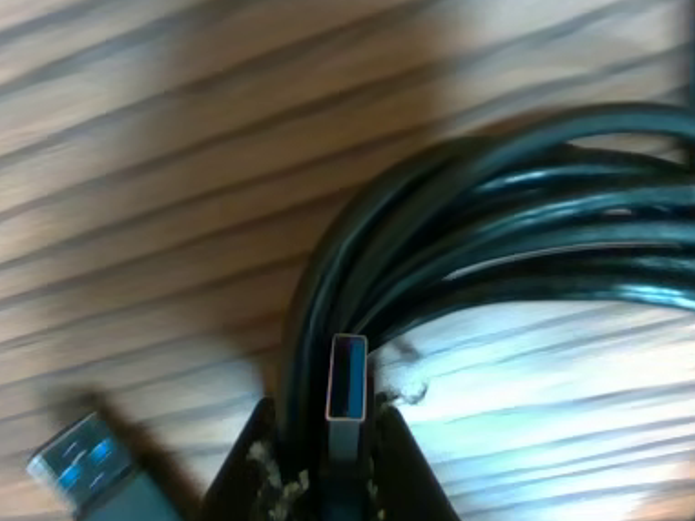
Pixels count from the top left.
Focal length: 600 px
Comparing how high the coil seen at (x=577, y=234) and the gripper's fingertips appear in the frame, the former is higher.
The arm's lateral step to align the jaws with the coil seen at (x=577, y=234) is 3 centimetres to the right.
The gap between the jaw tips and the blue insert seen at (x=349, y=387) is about 2 centimetres.
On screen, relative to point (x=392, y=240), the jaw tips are lower.
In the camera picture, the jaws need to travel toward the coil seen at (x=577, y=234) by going up.
